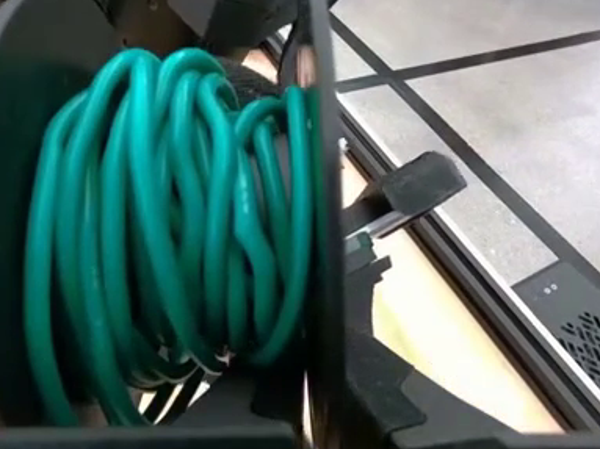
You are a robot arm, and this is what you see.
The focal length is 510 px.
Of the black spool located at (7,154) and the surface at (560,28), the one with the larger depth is the surface at (560,28).
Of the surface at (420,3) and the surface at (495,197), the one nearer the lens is the surface at (495,197).
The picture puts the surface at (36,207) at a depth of 76mm.
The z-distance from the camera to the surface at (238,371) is 71mm.
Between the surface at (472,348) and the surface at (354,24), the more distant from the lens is the surface at (354,24).
